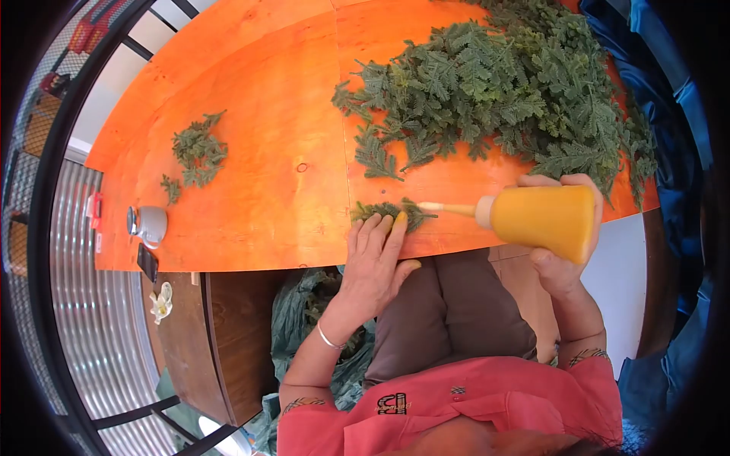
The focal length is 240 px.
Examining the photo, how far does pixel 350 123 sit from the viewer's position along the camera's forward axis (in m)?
0.378

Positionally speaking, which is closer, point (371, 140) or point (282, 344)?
point (371, 140)

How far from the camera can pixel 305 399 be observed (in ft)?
0.876

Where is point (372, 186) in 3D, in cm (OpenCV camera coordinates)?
(1.7, -5.5, 35.5)

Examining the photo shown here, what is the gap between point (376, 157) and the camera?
34.3cm

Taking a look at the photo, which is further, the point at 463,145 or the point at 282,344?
the point at 282,344

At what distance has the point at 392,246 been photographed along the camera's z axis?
291 millimetres

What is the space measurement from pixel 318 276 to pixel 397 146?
0.434 metres

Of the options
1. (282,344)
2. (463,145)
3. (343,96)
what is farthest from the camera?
(282,344)

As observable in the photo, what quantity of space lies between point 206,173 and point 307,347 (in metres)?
0.409

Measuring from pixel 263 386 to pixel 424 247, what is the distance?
61.4 centimetres

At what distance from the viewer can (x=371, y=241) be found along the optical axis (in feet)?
0.977

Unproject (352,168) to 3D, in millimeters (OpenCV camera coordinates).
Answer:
(-14, -87, 366)

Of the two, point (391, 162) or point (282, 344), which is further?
point (282, 344)

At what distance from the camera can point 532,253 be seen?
12.7cm

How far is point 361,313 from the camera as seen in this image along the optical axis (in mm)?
291

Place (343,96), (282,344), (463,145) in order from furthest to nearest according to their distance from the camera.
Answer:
(282,344) → (343,96) → (463,145)

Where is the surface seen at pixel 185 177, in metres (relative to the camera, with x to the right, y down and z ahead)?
(-0.409, -0.107, 0.426)

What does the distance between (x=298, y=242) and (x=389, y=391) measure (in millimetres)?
264

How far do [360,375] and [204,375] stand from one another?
1.335ft

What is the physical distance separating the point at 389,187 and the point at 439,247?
11.6cm

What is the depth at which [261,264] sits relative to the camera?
1.239 ft

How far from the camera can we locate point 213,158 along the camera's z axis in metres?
0.426
